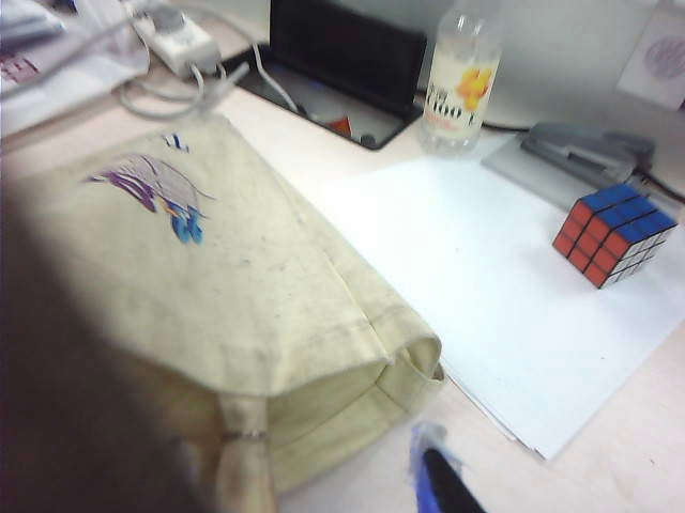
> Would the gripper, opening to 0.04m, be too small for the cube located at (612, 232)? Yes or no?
yes
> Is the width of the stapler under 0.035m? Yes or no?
no
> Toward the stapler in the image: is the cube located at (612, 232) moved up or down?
up
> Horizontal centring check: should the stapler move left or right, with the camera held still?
left
